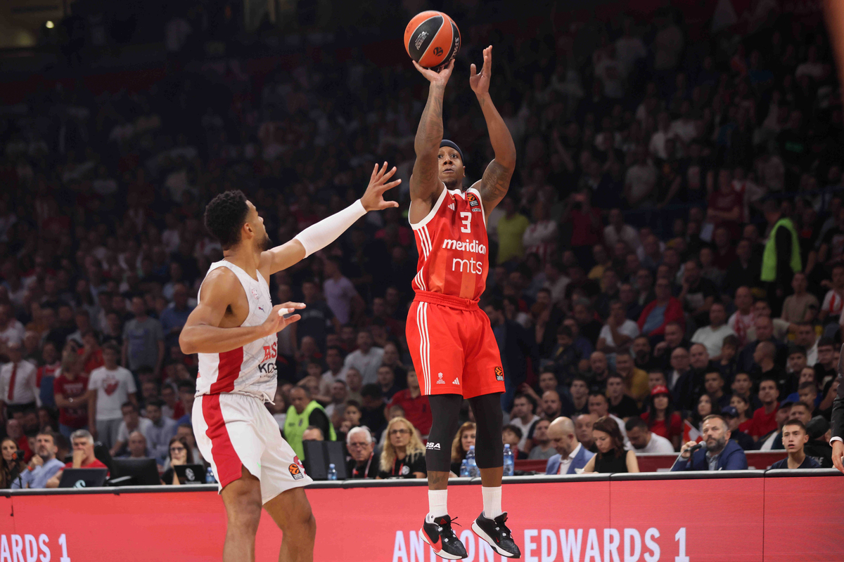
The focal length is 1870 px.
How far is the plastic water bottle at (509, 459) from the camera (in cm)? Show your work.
Endpoints: (508, 443), (508, 476)
Physical size ≈ 28.0 cm
Apparent size = 476 − 443 = 33 px
Distance = focal length × physical size / apparent size = 1870 × 28.0 / 33 = 1586.7 cm
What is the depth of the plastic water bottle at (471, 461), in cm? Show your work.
Endpoints: (469, 445), (476, 477)
Physical size ≈ 28.8 cm
Apparent size = √((476 − 469)² + (477 − 445)²) = 33 px
Distance = focal length × physical size / apparent size = 1870 × 28.8 / 33 = 1632.0 cm
